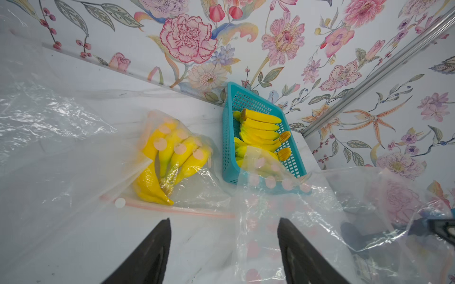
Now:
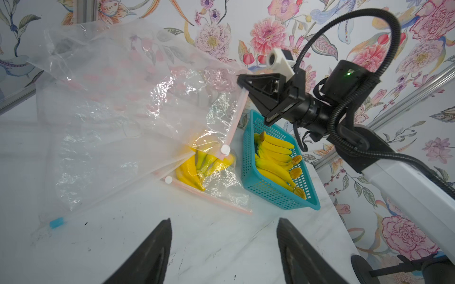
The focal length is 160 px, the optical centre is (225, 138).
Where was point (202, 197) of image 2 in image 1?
[170, 212]
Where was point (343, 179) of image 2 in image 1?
[332, 145]
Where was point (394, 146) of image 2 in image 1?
[387, 106]
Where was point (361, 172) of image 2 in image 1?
moved
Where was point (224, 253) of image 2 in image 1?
[205, 273]
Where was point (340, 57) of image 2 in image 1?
[334, 2]
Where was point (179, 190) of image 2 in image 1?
[140, 209]
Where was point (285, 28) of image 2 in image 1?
out of view
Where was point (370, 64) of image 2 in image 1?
[370, 7]
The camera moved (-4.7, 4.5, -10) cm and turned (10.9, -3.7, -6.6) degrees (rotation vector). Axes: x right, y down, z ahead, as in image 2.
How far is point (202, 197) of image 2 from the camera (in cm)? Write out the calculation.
Same point in image 1: (170, 212)
Lens distortion: small
Corrected for the turn = (170, 212) rotated by (-10.9, 3.7, 6.6) degrees = (165, 243)
Parallax in y = 243 - 197 = 46 px
Pixels from centre = 243 - 138 = 105 px
Depth = (focal length * move down - pixels from centre * move ahead) / parallax = (160 * 4.5 - 105 * (-10)) / 46 = (720 - (-1050)) / 46 = 1770 / 46 = 38.5 cm
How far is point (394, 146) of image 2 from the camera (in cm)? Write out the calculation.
Same point in image 1: (387, 106)
Lens distortion: small
Corrected for the turn = (387, 106) rotated by (-10.9, 3.7, 6.6) degrees = (409, 156)
Parallax in x = 409 - 394 = 15 px
Pixels from centre = 409 - 225 = 184 px
Depth = (focal length * move right - pixels from centre * move ahead) / parallax = (160 * (-4.7) - 184 * (-10)) / 15 = (-752 - (-1840)) / 15 = 1088 / 15 = 72.5 cm
